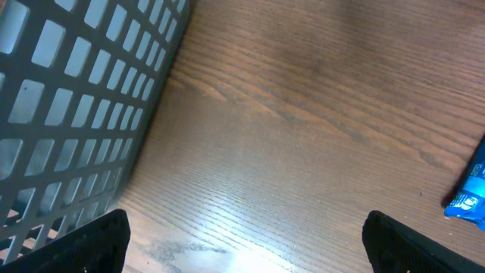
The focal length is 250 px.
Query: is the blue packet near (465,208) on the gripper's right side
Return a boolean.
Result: true
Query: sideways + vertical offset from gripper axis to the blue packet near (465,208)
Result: 24.2 cm to the right; 11.4 cm down
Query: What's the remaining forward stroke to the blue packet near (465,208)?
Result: 13.4 cm
